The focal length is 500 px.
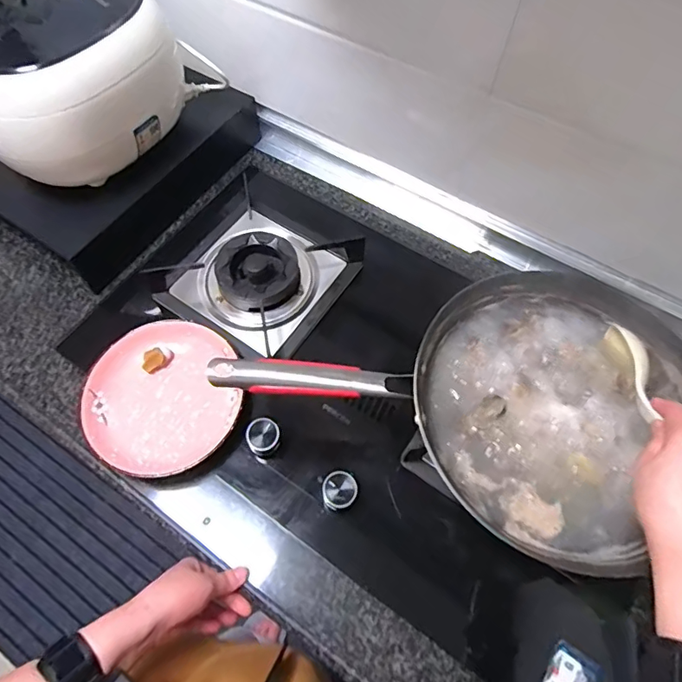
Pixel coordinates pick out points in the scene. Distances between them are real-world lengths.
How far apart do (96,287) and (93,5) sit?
38.3cm

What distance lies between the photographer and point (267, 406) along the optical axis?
0.73 meters

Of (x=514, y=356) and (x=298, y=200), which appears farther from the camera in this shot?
(x=298, y=200)

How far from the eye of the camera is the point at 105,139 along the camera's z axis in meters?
0.64

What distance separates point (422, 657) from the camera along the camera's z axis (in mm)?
560

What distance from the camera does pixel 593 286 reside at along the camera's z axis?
1.952 feet

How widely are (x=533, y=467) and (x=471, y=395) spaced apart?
0.302ft

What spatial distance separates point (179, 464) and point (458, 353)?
0.36m

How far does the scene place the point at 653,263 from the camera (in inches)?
31.26

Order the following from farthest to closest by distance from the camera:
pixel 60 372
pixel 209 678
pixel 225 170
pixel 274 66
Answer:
pixel 225 170 > pixel 274 66 > pixel 60 372 > pixel 209 678

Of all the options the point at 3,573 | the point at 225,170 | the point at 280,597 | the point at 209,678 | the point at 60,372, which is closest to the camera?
the point at 209,678

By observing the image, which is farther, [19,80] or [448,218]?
[448,218]

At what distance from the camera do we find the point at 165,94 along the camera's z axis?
66.8 centimetres

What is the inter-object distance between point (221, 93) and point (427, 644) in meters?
0.80

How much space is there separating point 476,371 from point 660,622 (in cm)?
27.6

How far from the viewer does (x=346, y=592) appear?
58.3 centimetres

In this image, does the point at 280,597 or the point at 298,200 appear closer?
the point at 280,597

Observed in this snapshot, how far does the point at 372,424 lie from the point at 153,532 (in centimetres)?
100.9

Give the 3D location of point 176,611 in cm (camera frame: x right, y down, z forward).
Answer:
(-16.0, 25.9, 50.6)

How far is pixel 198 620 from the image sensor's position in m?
0.59

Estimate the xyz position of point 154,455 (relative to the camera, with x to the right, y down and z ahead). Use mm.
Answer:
(-229, 137, 621)

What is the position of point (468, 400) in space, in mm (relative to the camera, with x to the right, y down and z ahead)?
(138, 62, 558)

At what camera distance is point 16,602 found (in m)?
1.39
